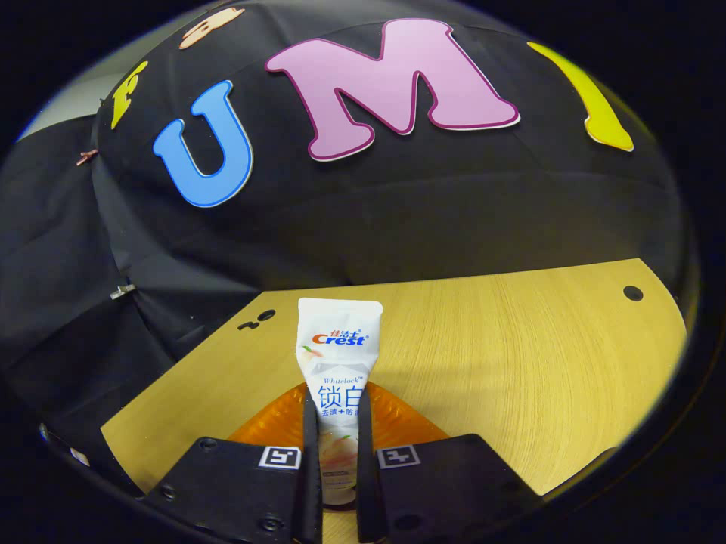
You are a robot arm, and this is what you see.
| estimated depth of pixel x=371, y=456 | 6.5 centimetres |
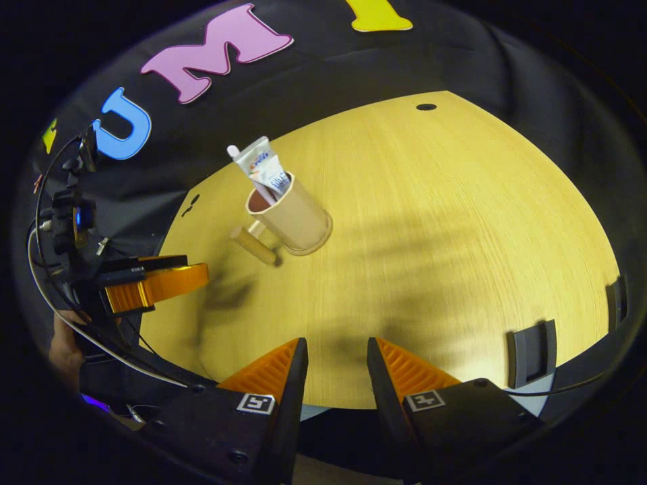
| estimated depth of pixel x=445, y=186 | 26.5 centimetres |
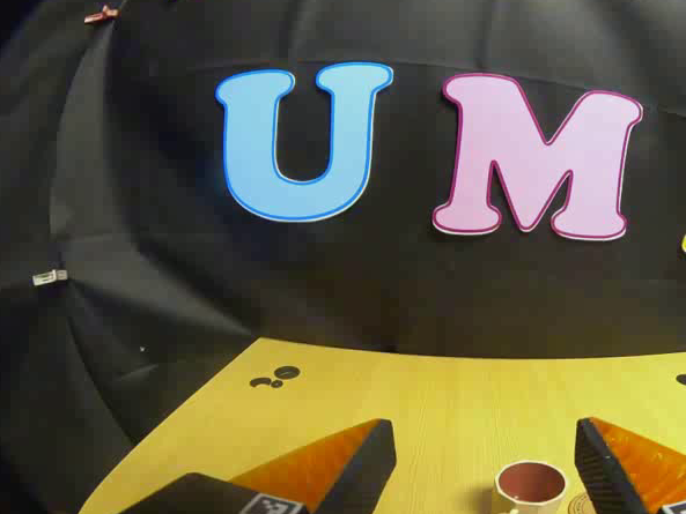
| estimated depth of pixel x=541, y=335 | 63.7 centimetres |
